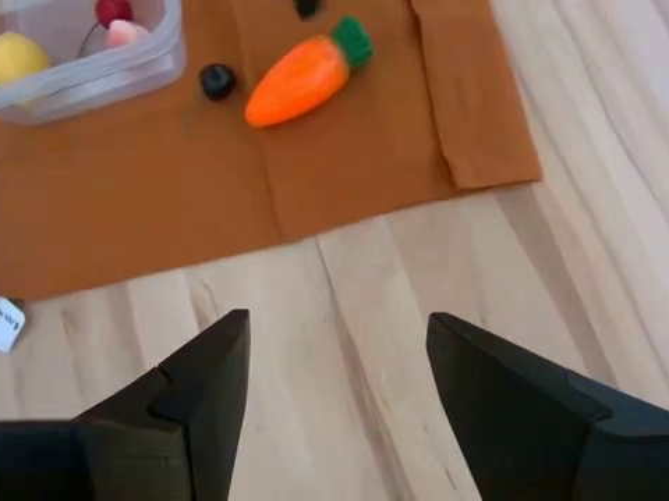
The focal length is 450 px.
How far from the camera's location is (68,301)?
0.298 meters

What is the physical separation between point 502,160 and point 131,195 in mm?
248

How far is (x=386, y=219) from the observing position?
0.988 feet

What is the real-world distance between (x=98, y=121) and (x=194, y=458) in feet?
1.061

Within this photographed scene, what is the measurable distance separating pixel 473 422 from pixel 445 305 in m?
0.206

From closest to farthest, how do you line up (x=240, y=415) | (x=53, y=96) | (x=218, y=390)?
1. (x=218, y=390)
2. (x=240, y=415)
3. (x=53, y=96)

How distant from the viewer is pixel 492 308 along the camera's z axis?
29.0cm

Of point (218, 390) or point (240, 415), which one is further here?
point (240, 415)

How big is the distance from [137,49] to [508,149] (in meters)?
0.236

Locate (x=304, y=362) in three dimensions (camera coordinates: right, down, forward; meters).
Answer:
(-0.020, 0.072, 0.288)

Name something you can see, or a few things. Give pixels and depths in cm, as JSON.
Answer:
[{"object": "brown-orange mat", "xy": [237, 181], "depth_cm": 30.4}]

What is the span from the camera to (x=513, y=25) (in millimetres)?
321

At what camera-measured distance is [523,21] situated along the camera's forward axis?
32.1cm

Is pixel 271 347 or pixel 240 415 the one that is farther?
pixel 271 347

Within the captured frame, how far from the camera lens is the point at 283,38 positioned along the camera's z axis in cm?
32.0

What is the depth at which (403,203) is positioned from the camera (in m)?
0.300

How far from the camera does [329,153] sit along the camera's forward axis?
1.005ft

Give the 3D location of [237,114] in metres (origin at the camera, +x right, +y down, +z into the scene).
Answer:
(-0.068, -0.095, 0.312)
